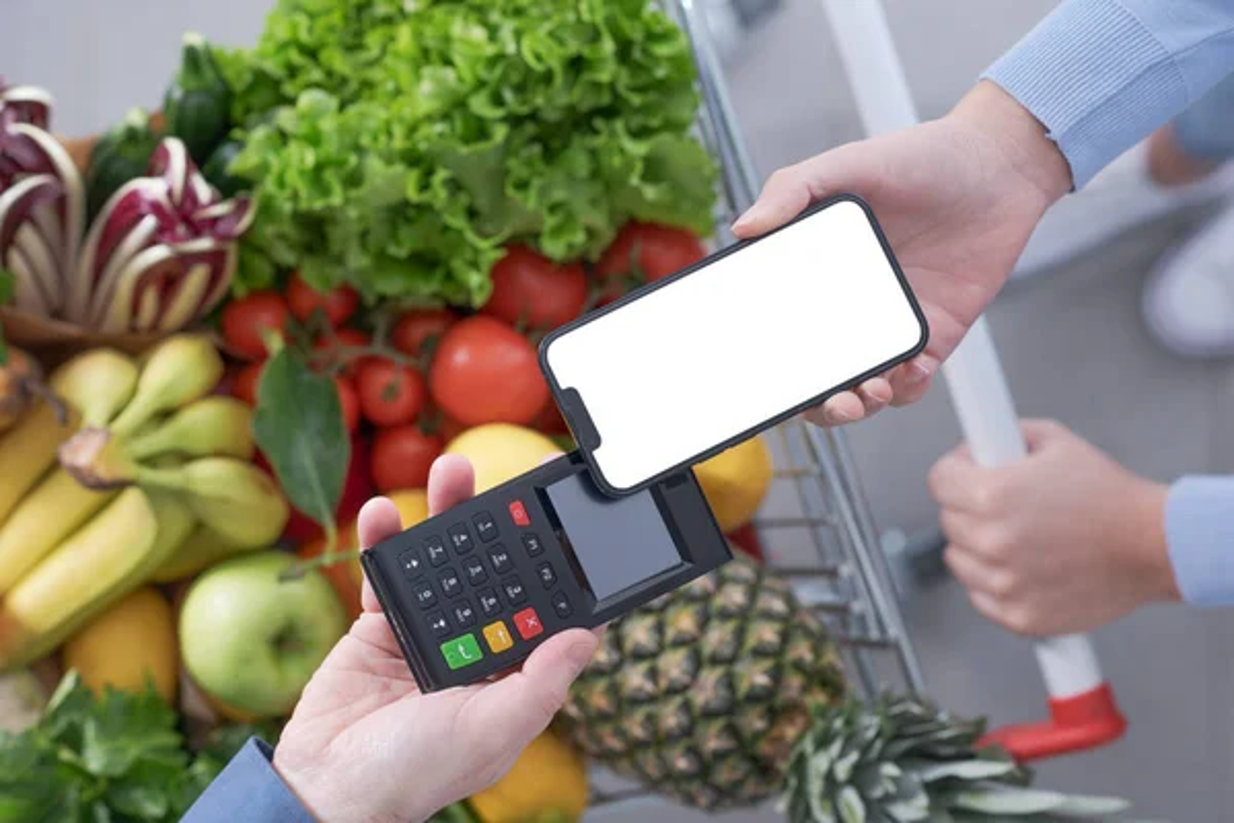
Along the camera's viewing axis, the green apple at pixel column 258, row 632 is 0.936 metres out.
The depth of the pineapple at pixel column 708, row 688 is 0.920 metres.
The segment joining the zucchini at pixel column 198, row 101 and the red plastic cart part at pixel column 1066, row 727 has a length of 0.573 metres.
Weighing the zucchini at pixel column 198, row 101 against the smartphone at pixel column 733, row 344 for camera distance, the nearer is the smartphone.
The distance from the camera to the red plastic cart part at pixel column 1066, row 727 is 0.975 metres.
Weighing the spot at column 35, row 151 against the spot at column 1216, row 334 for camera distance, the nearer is the spot at column 35, row 151.
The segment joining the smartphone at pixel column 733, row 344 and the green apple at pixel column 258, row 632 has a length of 0.322 metres.
